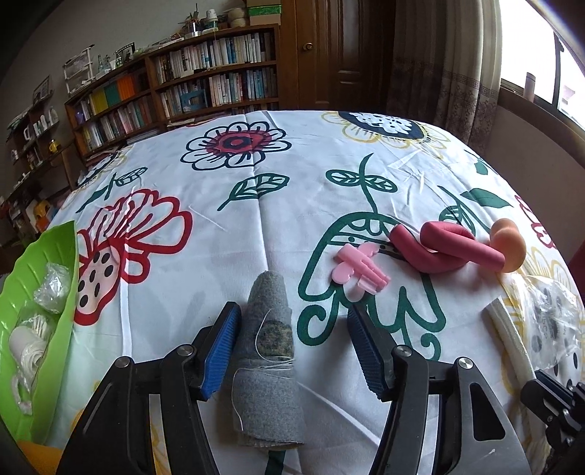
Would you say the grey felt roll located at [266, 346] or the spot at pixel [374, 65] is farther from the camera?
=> spot at pixel [374, 65]
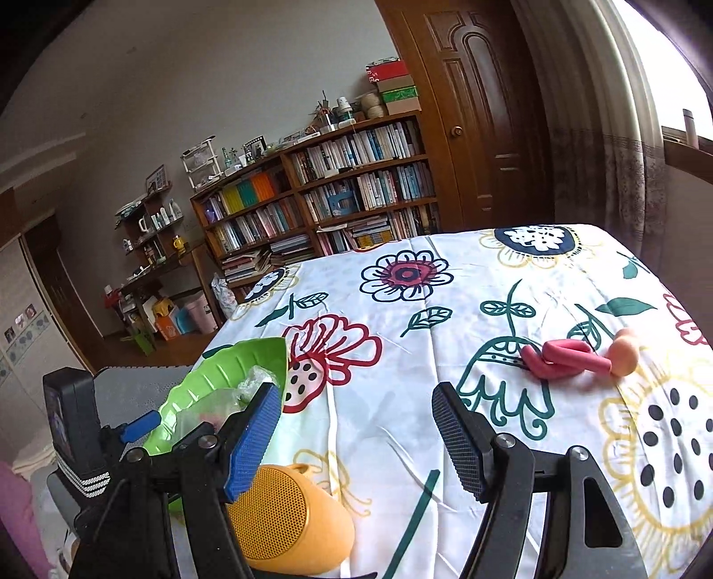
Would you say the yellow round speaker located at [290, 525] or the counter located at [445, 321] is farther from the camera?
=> counter
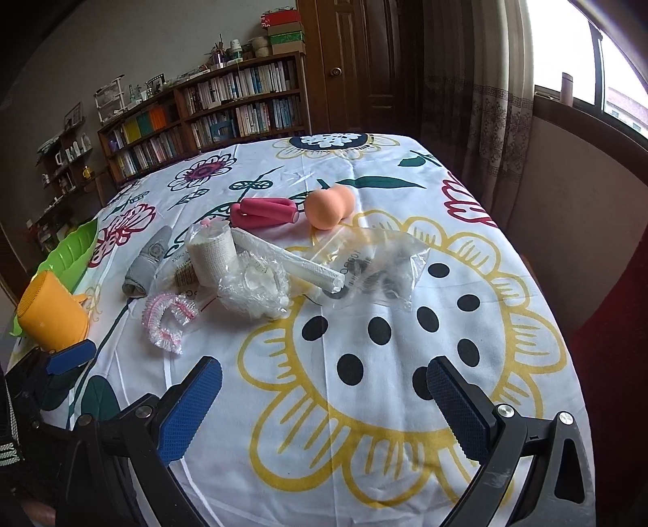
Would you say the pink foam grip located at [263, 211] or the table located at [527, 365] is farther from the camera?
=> pink foam grip
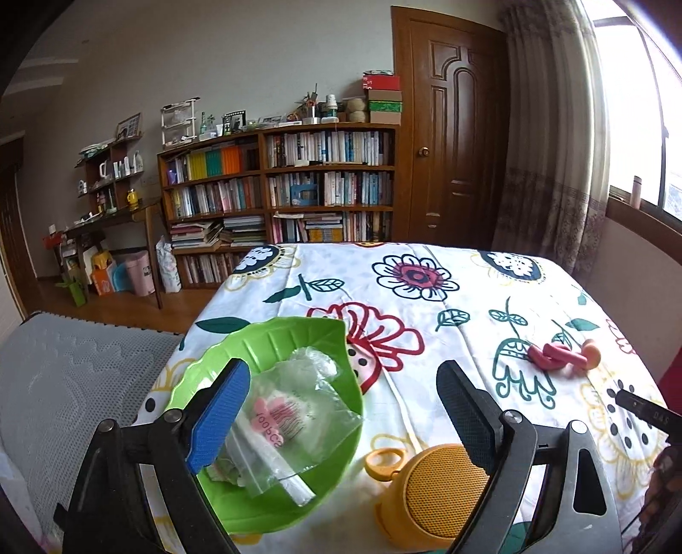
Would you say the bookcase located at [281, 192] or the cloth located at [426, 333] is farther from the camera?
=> bookcase
